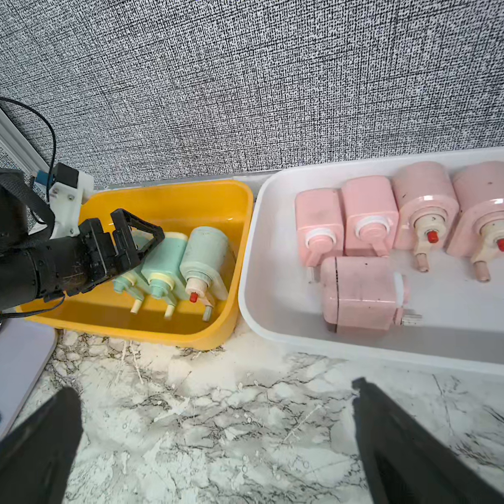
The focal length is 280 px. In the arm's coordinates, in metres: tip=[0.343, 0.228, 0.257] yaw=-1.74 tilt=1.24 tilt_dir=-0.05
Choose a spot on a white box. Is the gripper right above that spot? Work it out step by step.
White box: pixel (478, 349)
Going straight down, the gripper lands at: (296, 485)
Gap right in the image ≈ 0.198 m
Gap up in the image ≈ 0.097 m
Image right, in the arm's axes = (cos(yaw), sin(yaw)) = (cos(-1.74), sin(-1.74)) = (-0.168, -0.986)
Image up, in the arm's axes = (-sin(yaw), cos(yaw)) = (0.986, -0.168)
Move = gap right * image right + gap up * image up = 0.198 * (-0.168, -0.986) + 0.097 * (0.986, -0.168) = (0.062, -0.212) m
Goal = tip + move = (0.343, 0.228) + (0.062, -0.212) = (0.405, 0.016) m
Distance to move = sqrt(0.062^2 + (-0.212)^2) = 0.221 m
Lined up (within 0.02 m)? 0.221 >= 0.02, so no
